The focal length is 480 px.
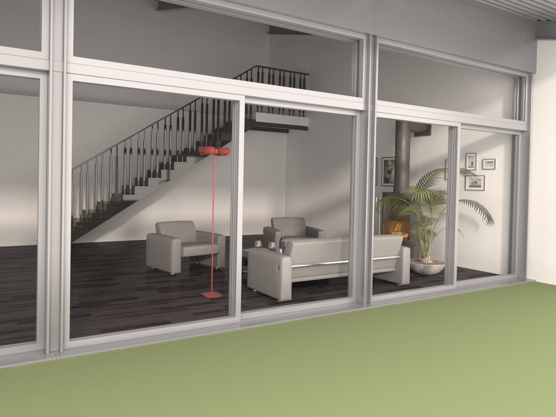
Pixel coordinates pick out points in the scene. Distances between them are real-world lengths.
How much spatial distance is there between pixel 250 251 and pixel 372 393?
3107mm

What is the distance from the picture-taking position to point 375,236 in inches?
247

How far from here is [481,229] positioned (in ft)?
25.8

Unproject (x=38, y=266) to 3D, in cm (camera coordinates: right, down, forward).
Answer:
(-189, 60, 380)

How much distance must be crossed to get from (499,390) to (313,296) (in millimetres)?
2819

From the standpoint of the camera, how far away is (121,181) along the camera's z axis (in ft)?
34.9

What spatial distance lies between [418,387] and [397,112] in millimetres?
3331

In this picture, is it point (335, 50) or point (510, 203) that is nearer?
point (510, 203)

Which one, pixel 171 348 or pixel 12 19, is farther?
pixel 12 19

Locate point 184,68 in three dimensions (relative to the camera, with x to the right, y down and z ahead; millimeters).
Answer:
(-2399, -3136, 12394)

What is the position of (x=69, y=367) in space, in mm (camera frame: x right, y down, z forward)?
(-1527, 1305, 3527)

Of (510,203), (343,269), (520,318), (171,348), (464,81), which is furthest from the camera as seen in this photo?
(464,81)

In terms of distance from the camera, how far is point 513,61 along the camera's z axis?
22.4 feet

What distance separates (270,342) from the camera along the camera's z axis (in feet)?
13.7

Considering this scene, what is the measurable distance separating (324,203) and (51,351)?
27.1 feet

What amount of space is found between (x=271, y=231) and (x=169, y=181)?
373 centimetres

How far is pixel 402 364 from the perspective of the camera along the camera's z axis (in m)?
3.73

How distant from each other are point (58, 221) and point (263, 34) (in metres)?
10.9

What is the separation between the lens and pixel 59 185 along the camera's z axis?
149 inches

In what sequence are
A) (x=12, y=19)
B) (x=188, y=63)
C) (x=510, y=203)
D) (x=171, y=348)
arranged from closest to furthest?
1. (x=171, y=348)
2. (x=510, y=203)
3. (x=12, y=19)
4. (x=188, y=63)

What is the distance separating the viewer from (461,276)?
7.39 metres

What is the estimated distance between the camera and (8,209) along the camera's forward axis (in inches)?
375

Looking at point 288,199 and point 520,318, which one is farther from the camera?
point 288,199
